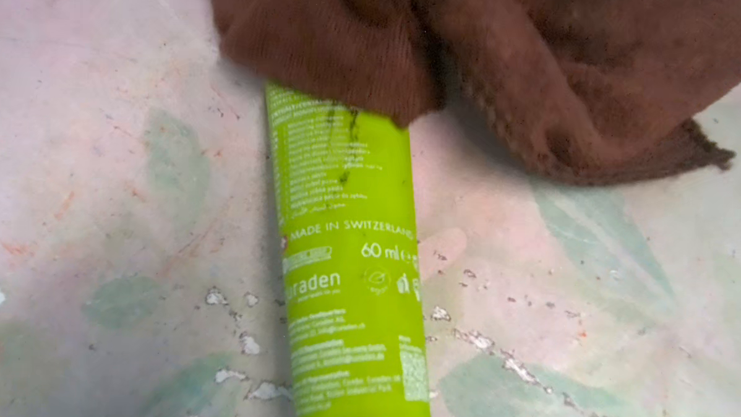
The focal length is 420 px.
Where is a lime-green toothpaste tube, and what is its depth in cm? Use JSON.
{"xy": [339, 149], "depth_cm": 9.8}
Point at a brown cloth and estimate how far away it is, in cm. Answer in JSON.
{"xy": [599, 25], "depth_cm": 12.3}
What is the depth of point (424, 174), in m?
0.12
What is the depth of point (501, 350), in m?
0.11
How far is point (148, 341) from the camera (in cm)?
10.7
